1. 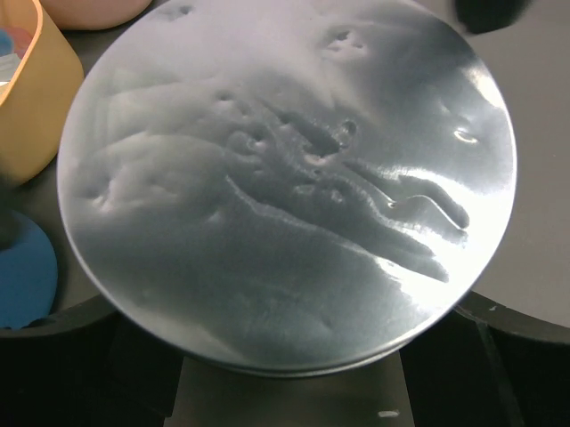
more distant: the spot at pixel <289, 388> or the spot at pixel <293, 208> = spot at pixel <289, 388>
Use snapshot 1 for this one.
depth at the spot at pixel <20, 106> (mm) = 145
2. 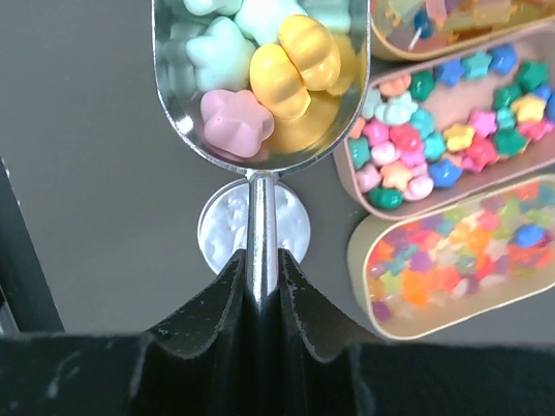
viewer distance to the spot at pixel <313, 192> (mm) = 319
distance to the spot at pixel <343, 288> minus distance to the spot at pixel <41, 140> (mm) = 80
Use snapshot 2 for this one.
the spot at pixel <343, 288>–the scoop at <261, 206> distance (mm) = 251
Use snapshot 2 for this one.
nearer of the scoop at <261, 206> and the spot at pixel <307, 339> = spot at pixel <307, 339>
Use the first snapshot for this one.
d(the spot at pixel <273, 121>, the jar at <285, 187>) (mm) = 13
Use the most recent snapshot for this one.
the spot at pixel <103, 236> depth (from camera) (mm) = 294
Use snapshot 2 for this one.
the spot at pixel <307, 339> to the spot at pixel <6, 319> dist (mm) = 314
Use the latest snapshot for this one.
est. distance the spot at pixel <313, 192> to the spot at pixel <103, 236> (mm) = 161
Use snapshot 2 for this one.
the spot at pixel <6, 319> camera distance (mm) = 300
